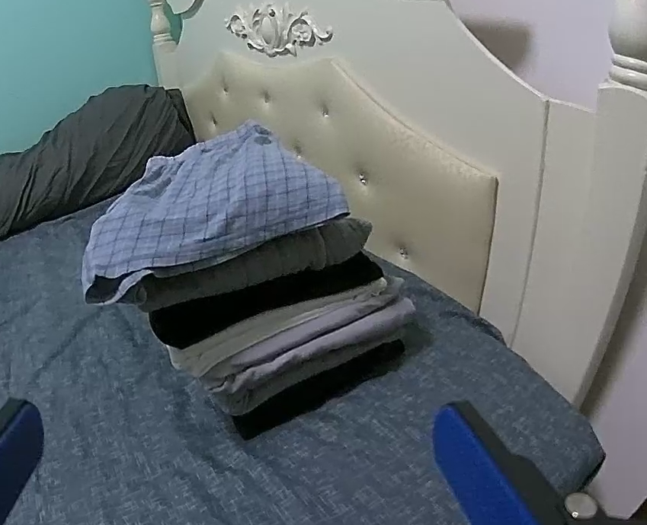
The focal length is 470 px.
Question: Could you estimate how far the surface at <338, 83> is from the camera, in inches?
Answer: 29.6 inches

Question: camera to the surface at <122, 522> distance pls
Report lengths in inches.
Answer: 16.5 inches

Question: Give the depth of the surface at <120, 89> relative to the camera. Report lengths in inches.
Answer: 47.6 inches

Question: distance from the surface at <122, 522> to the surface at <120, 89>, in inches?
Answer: 46.6 inches

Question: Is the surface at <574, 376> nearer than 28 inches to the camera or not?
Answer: yes

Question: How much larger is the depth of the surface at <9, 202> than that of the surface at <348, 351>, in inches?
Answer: 18.2 inches

